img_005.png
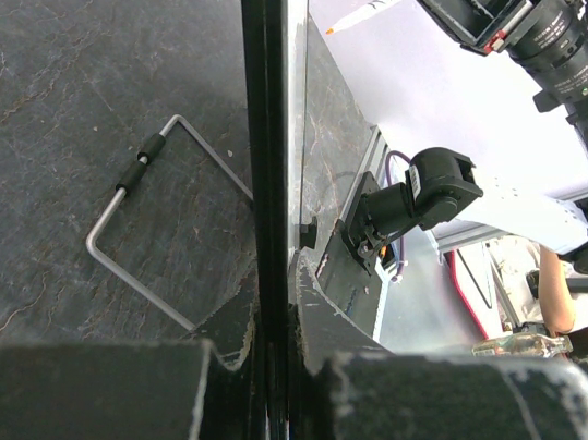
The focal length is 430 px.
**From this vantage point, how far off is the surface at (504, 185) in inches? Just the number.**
21.7

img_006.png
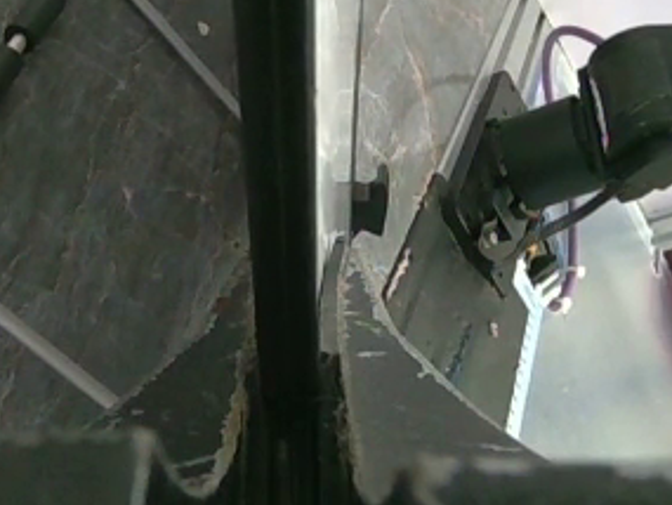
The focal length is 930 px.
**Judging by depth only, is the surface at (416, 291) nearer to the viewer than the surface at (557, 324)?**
yes

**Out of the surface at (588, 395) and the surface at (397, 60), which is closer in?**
surface at (397, 60)

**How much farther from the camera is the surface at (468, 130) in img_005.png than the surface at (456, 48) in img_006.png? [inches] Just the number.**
6.9

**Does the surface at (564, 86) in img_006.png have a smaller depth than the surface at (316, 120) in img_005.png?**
no

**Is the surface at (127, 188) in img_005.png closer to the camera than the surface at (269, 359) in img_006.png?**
no

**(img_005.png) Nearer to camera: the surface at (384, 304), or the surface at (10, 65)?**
surface at (10, 65)

